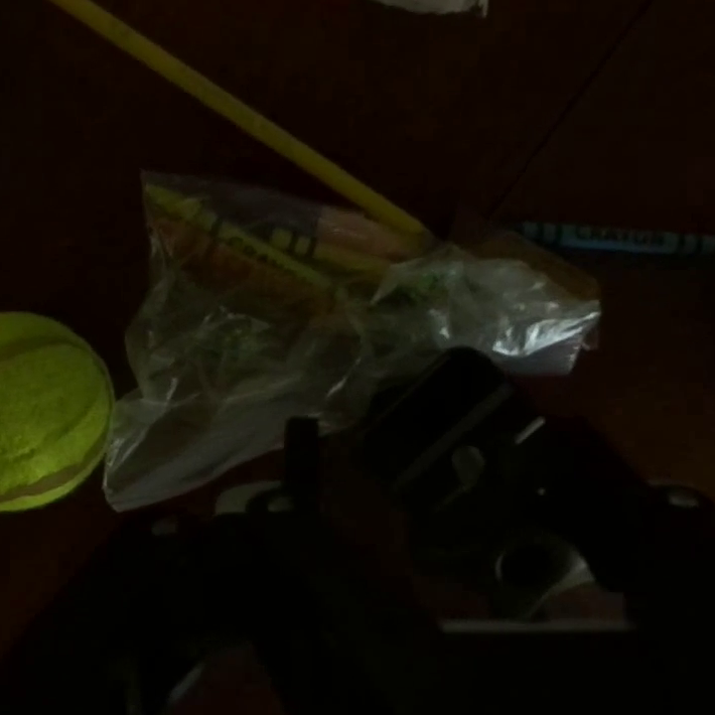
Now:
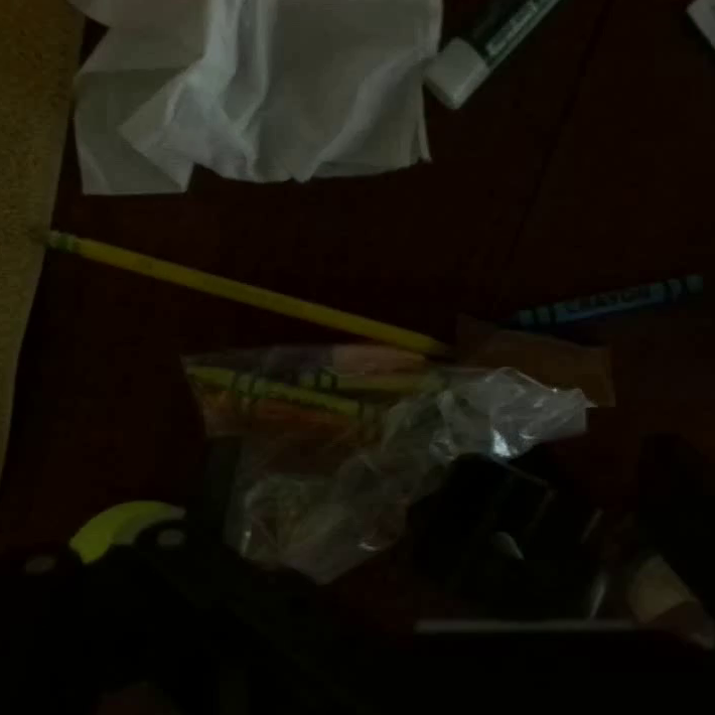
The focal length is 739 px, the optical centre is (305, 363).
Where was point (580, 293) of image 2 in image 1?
[591, 222]
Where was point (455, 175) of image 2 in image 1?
[503, 45]
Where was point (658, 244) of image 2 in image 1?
[684, 192]
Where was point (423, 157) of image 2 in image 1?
[479, 6]
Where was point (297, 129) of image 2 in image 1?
out of view
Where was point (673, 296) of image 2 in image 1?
[683, 252]
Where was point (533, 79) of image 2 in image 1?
out of view
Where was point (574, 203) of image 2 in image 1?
[616, 119]
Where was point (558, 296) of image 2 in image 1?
[568, 219]
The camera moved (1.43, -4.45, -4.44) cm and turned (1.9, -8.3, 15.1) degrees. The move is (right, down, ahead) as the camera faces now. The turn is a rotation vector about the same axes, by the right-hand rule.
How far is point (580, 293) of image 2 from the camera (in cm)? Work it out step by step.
Same point in image 1: (591, 222)
Lens distortion: small
Without the rotation = (591, 222) rotated by (-1.9, 8.3, -15.1) degrees = (671, 151)
Disparity in y = 151 - 293 = -142 px
Pixels from centre = 151 - 363 = -212 px
Depth = (focal length × move down - pixels from centre × move ahead) / disparity = (739 × (-4.45) - (-212) × (-4.44)) / (-142) = (-3288.55 - 941.28) / (-142) = -4229.83 / (-142) = 29.8 cm
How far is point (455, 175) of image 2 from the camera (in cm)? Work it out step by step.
Same point in image 1: (503, 45)
Lens distortion: small
Without the rotation = (503, 45) rotated by (-1.9, 8.3, -15.1) degrees = (527, 5)
Disparity in y = 5 - 175 = -170 px
Pixels from centre = 5 - 363 = -358 px
Depth = (focal length × move down - pixels from centre × move ahead) / disparity = (739 × (-4.45) - (-358) × (-4.44)) / (-170) = (-3288.55 - 1589.52) / (-170) = -4878.07 / (-170) = 28.7 cm
